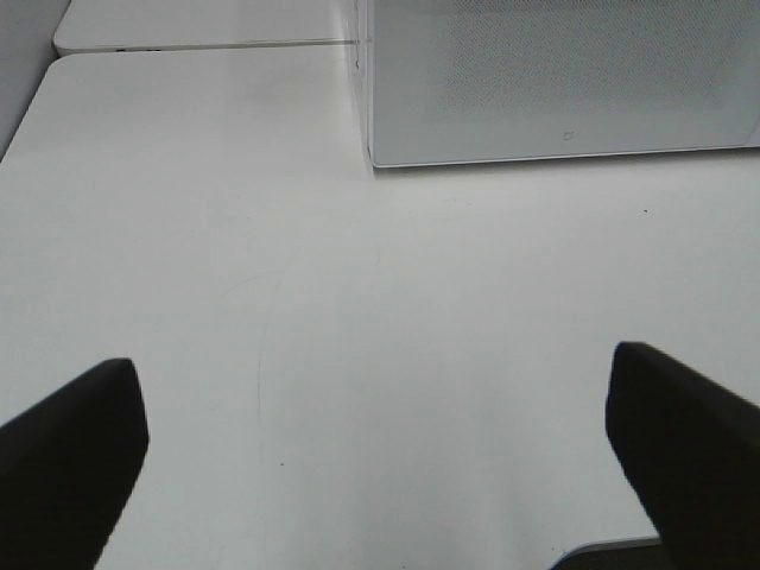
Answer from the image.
Does aligning the hand with the microwave near 466,80 involve moving right? yes
Would the gripper still be short of the microwave near 466,80 after advancing 24 cm in the direction it points? yes
In the tool frame, what's the up/down move from the current aim to the microwave near 466,80, in centimetres? Positive means up. +3.9
